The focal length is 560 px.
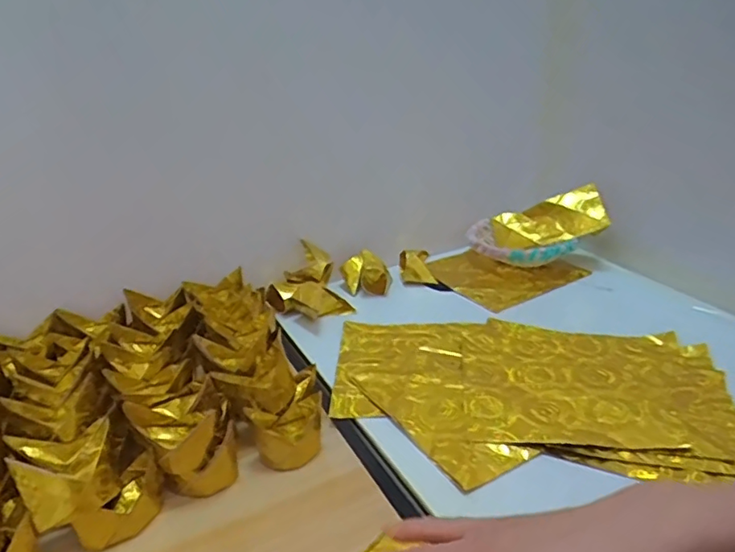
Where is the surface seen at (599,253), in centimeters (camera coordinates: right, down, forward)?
(28.0, -2.8, 67.9)

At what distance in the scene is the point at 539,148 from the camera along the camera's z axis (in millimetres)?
530

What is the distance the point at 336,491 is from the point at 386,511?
40 mm

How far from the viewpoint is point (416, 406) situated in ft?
1.43

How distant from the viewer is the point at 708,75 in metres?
0.26

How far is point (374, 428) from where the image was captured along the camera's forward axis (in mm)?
424

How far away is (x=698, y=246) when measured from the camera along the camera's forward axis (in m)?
0.53

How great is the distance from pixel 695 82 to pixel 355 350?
338 mm

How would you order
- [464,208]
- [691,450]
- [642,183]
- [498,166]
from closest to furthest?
[691,450]
[642,183]
[498,166]
[464,208]

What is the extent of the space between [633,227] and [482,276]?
0.16 m

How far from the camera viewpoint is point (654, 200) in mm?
508

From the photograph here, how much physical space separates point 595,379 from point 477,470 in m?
0.14

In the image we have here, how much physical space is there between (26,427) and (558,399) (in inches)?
14.99

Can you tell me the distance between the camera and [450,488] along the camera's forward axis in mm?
368

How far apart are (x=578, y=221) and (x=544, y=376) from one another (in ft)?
0.77

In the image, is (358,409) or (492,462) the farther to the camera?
(358,409)

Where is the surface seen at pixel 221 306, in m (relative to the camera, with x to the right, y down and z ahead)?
(-0.140, 0.029, 0.541)

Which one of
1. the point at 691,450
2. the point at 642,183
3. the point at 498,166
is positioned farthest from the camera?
the point at 498,166

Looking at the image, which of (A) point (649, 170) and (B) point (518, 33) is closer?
(B) point (518, 33)

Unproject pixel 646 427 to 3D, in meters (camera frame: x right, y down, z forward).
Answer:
(0.195, 0.106, 0.392)

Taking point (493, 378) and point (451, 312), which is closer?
point (493, 378)

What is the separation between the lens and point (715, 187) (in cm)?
41.7

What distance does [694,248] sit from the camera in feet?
1.78
